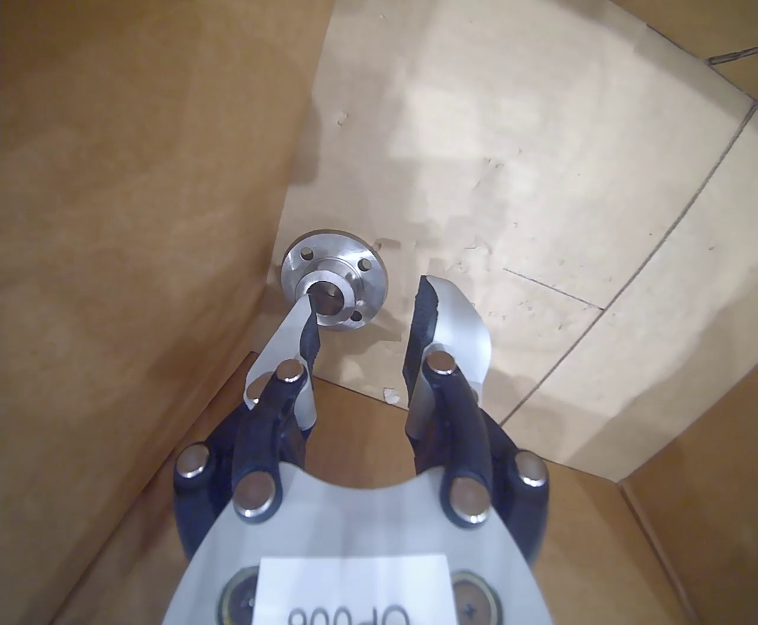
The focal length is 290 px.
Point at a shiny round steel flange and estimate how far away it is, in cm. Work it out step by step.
Location: (333, 266)
Edge pixels: (291, 244), (378, 311)
Span in pixels = sqrt((378 - 291)**2 + (311 - 244)**2) = 110 px
Actual span ~ 5.5 cm
Distance = focal length * actual span / span in pixels = 290 * 5.5 / 110 = 14.5 cm
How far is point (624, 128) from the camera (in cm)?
10.9
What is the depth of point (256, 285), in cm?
15.1
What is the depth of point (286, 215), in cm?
14.4
